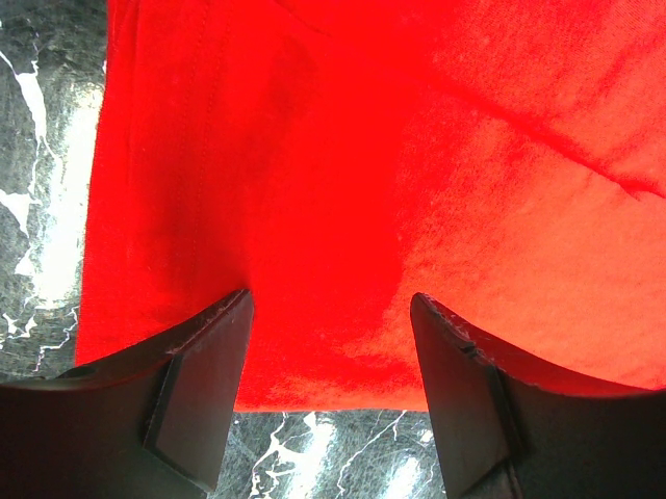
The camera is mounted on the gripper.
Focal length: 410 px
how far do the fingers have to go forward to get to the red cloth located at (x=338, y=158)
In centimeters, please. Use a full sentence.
To be level with the red cloth located at (x=338, y=158), the gripper must still advance 3.6 centimeters.
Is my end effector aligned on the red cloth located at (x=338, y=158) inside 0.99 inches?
No.
